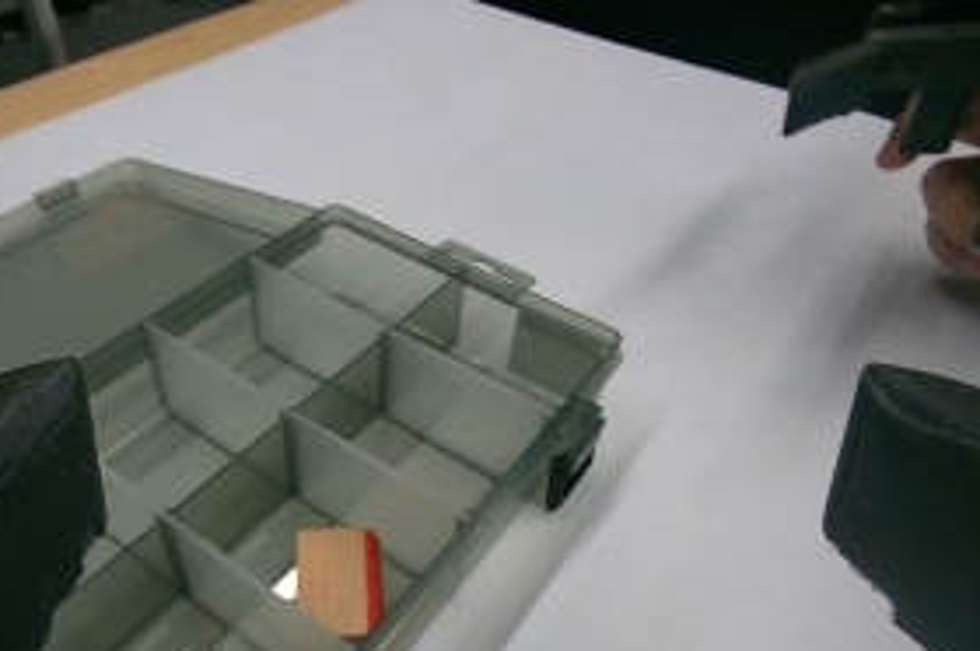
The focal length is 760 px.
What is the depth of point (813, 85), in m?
0.281
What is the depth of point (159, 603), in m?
0.218
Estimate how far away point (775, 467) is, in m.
0.277
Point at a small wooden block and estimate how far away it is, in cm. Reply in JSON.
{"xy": [341, 558], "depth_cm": 22.2}
